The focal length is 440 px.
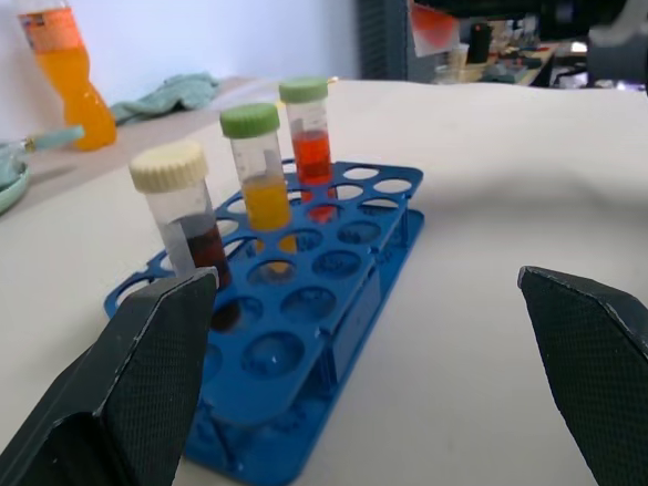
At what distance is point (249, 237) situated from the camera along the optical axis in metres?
0.275

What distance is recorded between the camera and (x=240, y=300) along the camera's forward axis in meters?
0.223

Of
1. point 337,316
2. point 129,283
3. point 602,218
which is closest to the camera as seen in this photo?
point 337,316

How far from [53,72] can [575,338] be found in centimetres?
67.3

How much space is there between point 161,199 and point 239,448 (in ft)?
0.380

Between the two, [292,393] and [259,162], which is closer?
[292,393]

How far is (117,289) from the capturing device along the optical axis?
23.9 cm

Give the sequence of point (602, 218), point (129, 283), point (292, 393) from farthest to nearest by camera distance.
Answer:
point (602, 218) > point (129, 283) > point (292, 393)

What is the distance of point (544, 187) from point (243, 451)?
1.061 feet

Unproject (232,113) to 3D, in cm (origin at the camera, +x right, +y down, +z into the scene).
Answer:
(-5.1, -7.3, 24.6)

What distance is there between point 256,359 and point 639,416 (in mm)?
150

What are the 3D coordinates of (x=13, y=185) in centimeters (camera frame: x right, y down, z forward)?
(-32.9, -6.1, 46.3)

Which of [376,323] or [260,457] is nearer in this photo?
[260,457]

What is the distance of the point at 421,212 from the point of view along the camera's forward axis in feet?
1.184

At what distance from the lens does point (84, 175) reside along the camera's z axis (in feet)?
1.766

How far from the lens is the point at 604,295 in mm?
74

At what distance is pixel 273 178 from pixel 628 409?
22.4cm

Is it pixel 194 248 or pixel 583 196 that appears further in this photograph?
pixel 583 196

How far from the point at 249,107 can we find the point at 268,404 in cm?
16.9

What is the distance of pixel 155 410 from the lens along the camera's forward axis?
0.069 metres

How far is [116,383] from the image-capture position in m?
0.060

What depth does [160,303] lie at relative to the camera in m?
0.073

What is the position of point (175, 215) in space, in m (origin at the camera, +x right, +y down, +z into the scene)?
(-0.068, -0.013, 0.202)
